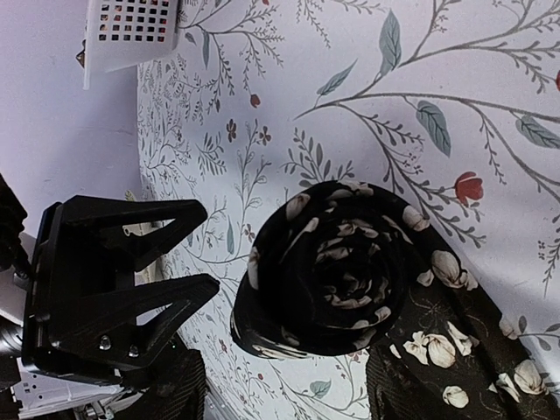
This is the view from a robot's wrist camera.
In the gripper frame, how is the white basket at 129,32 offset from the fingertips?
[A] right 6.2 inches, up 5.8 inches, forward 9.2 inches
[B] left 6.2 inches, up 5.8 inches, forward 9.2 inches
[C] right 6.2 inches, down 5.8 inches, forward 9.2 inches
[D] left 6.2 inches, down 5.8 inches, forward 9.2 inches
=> [B] left 6.2 inches, up 5.8 inches, forward 9.2 inches
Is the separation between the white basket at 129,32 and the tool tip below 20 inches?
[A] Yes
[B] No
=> [A] Yes
